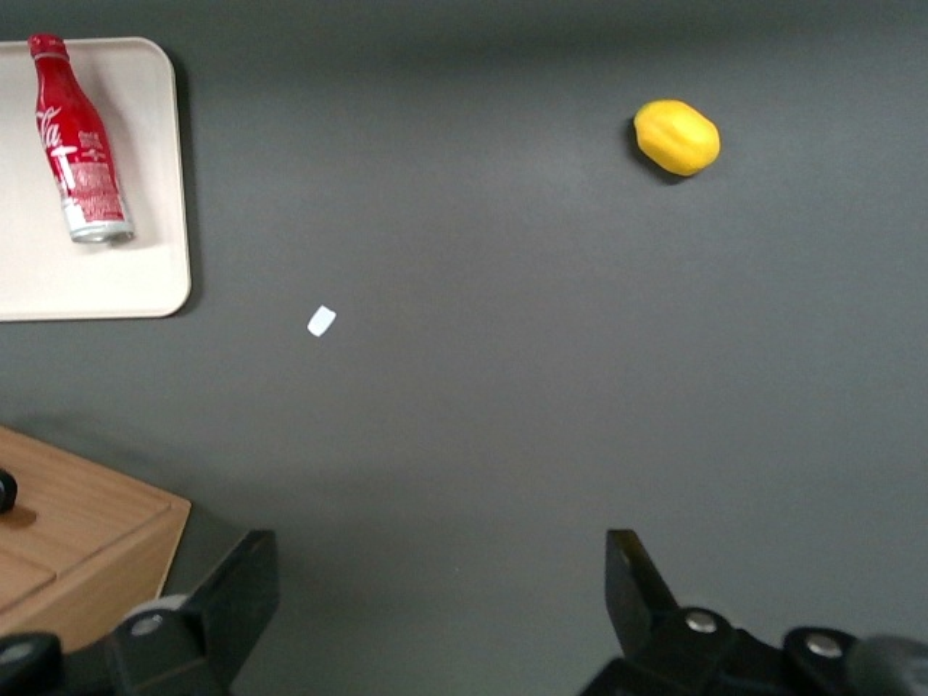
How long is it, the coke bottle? Approx. 7.5 in.
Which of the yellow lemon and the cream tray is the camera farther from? The cream tray.
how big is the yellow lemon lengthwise Approx. 3.2 in.
